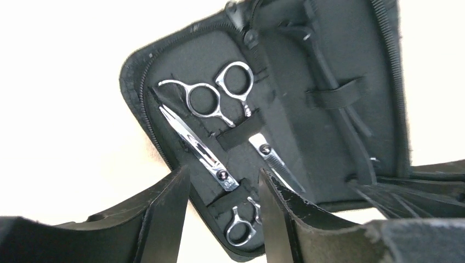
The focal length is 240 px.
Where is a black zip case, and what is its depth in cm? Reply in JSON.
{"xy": [317, 46], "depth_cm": 16.0}
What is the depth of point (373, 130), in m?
0.183
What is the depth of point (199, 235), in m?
0.211
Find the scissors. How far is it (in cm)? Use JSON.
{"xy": [209, 160], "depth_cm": 18.7}
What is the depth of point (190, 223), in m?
0.205
